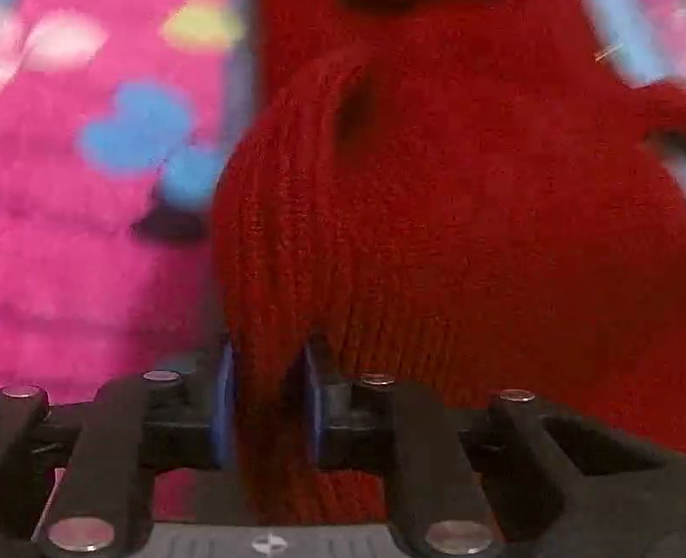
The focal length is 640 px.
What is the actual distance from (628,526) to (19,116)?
257 mm

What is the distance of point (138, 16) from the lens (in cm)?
29.6

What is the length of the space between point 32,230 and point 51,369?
5.5cm

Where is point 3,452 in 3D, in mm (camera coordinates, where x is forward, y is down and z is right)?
(73, 24, -43)

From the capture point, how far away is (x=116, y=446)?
0.080 metres

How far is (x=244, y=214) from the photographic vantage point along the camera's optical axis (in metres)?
0.160

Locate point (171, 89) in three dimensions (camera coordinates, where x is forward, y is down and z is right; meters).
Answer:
(0.285, -0.089, -0.080)

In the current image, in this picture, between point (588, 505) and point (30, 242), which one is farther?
point (30, 242)

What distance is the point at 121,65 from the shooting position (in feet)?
0.904

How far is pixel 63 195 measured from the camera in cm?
23.2

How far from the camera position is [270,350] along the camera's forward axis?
0.485ft

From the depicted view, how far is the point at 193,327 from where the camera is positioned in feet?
0.777

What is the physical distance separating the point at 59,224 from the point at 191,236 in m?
0.054

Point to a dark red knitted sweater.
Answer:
(466, 168)

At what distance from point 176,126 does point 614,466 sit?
9.62 inches

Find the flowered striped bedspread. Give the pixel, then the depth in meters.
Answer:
[18,168], 0.226 meters

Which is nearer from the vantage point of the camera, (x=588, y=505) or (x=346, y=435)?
(x=588, y=505)

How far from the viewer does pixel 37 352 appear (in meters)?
0.201
